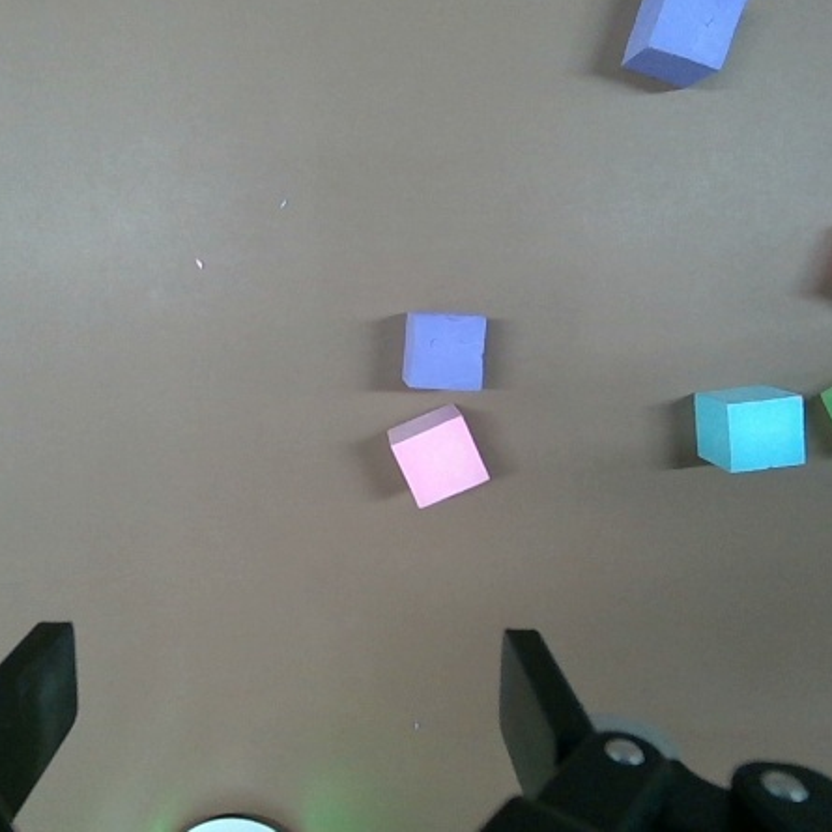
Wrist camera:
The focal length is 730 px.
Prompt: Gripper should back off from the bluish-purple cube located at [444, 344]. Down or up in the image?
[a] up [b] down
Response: [b]

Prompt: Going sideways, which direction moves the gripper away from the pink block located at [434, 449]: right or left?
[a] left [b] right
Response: [a]

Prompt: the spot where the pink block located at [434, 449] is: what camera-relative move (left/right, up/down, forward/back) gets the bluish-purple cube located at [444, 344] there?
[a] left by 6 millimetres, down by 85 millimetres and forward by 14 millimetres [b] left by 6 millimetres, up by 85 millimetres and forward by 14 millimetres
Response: [a]

